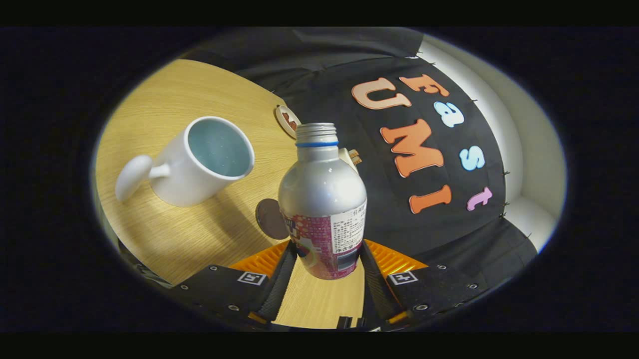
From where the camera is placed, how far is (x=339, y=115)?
846 mm

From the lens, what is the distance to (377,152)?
0.82m

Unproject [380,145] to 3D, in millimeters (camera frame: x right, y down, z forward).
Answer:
(300, -224, 809)

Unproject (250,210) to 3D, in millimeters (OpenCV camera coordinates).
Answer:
(-127, 56, 252)

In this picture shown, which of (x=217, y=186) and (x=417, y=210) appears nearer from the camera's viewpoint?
(x=217, y=186)

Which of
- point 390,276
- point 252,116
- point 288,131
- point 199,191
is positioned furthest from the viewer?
point 288,131

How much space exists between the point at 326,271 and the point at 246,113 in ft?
1.58

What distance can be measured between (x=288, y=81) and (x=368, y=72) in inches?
20.66

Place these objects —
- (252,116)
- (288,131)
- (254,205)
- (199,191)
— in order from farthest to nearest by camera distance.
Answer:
(288,131), (252,116), (254,205), (199,191)

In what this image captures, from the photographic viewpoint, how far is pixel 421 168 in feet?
2.50

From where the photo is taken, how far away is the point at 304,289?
25.3 centimetres

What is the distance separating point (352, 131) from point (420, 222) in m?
0.72

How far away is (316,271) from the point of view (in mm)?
133

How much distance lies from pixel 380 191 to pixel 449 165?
18.43 inches

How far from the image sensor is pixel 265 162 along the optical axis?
383 millimetres

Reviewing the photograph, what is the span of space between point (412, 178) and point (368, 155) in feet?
0.93

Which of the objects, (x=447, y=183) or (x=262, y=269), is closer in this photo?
(x=262, y=269)

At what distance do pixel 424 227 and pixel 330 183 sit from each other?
0.95 metres

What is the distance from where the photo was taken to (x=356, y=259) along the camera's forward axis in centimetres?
13.8

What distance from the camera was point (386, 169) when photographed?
0.81 meters

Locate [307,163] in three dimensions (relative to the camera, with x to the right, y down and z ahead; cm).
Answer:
(-1.1, -1.4, 10.6)

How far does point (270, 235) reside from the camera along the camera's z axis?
26.5cm

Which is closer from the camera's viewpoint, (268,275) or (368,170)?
(268,275)
